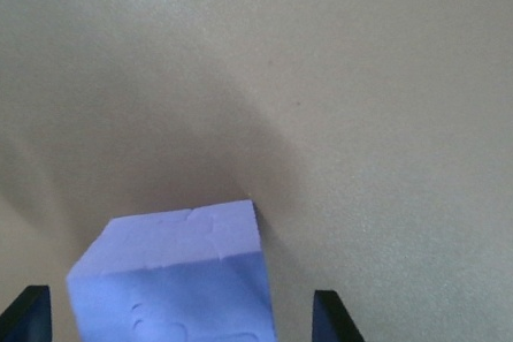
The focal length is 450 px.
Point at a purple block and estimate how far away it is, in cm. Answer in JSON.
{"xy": [169, 296], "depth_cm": 12.7}
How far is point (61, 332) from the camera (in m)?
0.199
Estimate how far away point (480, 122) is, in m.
0.175
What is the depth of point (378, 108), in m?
0.176
